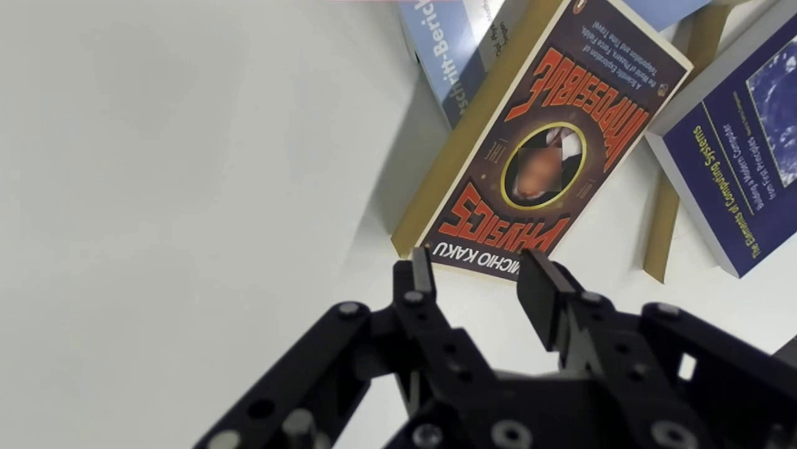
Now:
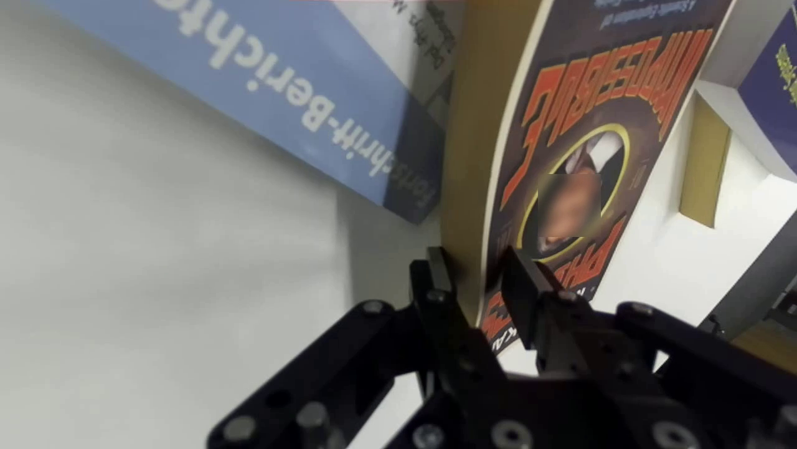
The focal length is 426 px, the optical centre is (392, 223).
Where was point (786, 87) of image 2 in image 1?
[707, 164]
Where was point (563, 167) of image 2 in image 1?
[545, 133]
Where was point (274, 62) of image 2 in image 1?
[432, 20]
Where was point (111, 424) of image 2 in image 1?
[267, 182]
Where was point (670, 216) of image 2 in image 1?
[635, 270]
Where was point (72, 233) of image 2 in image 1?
[316, 67]
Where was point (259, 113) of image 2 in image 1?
[418, 38]
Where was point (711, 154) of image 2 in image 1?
[666, 220]
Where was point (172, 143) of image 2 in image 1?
[371, 48]
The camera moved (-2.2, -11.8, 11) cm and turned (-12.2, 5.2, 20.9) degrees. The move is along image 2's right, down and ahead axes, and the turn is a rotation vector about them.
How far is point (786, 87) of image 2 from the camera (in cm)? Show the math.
Same point in image 1: (707, 164)
Lens distortion: small
With the camera's turn undone = (707, 164) rotated by (12.2, -5.2, -20.9) degrees = (616, -31)
Disparity in x = 616 - 786 = -170 px
Pixels from centre = 616 - 392 = 224 px
Depth = (focal length × move right - pixels from centre × move ahead) / disparity = (426 × (-2.2) - 224 × 11) / (-170) = (-937.2 - 2464) / (-170) = -3401.2 / (-170) = 20.0 cm
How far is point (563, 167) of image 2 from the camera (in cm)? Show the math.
Same point in image 1: (545, 133)
Lens distortion: small
With the camera's turn undone = (545, 133) rotated by (12.2, -5.2, -20.9) degrees = (453, -8)
Disparity in y = -8 - 167 = -175 px
Pixels from centre = -8 - 223 = -231 px
Depth = (focal length × move down - pixels from centre × move ahead) / disparity = (426 × (-11.8) - (-231) × 11) / (-175) = (-5026.8 - (-2541)) / (-175) = -2485.8 / (-175) = 14.2 cm
